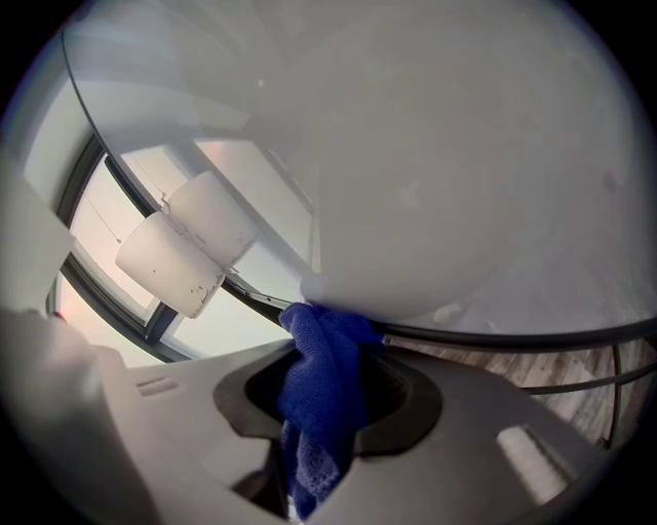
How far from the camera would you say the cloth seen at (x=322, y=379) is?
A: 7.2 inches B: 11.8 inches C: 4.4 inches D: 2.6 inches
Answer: D
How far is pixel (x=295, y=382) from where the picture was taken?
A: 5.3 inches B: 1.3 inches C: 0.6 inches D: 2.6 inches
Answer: D
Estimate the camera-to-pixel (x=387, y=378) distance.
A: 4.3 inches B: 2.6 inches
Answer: B
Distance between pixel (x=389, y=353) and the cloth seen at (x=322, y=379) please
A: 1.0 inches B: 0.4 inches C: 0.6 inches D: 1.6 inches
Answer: D
